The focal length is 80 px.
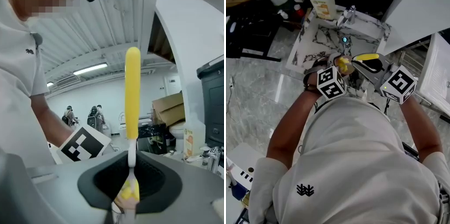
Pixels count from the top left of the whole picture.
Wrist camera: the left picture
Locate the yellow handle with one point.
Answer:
(132, 92)

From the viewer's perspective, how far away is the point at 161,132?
34.73 inches

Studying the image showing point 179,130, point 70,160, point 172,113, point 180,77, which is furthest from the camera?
point 172,113

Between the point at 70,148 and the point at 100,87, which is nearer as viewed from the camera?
the point at 70,148

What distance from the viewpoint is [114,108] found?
3.699 meters

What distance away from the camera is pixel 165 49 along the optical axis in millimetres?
1677

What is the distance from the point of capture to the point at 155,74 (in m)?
3.121

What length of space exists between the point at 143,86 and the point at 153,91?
1.448ft

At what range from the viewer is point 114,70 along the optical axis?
11.693 feet

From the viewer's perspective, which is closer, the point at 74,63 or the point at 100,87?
the point at 74,63

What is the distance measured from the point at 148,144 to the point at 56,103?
516.3 centimetres

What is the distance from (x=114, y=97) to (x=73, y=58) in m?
2.188

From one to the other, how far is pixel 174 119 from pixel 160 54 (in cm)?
217.7

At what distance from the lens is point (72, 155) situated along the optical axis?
0.120 m

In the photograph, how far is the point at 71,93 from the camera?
4314 mm

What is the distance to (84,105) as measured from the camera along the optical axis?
408.2cm

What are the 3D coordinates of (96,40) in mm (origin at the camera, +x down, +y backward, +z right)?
(-1812, -1794, -486)

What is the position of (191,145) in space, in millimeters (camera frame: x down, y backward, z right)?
(148, -228, 326)
